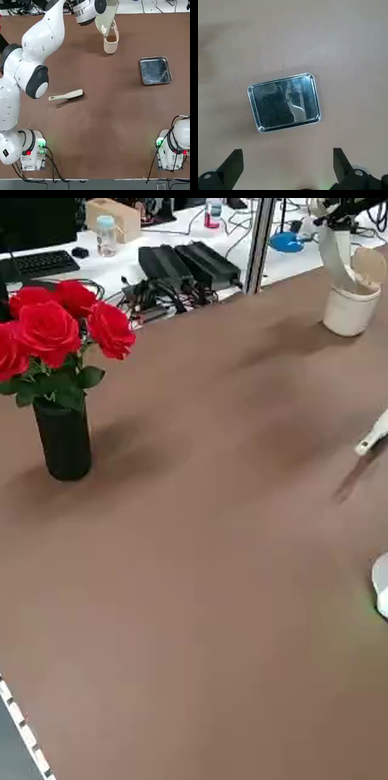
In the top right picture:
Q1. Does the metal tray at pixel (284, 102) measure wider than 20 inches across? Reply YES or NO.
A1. NO

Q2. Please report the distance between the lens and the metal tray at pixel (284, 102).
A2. 24.2 inches

